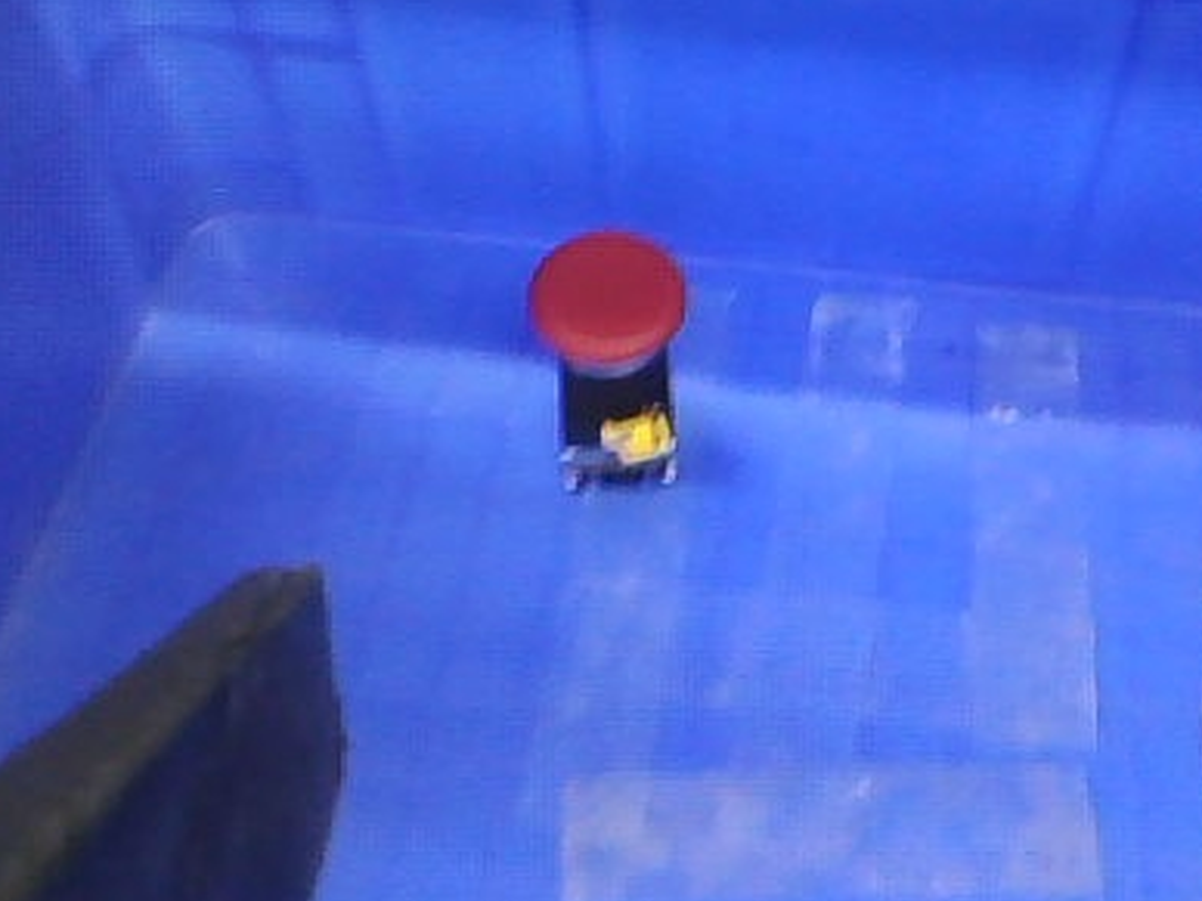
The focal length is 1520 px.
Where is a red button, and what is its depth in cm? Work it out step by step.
Position in the image: (611, 283)
Opposite edges: (557, 349), (658, 249)
Apparent span = √((658 − 557)² + (349 − 249)²) = 142 px
Actual span ≈ 3.5 cm
Depth = focal length × actual span ÷ apparent span = 1520 × 3.5 ÷ 142 = 37.5 cm
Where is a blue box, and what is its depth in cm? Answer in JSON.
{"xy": [1119, 190], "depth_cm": 41.6}
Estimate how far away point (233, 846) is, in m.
0.096
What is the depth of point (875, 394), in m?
0.435
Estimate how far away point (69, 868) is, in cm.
7.6
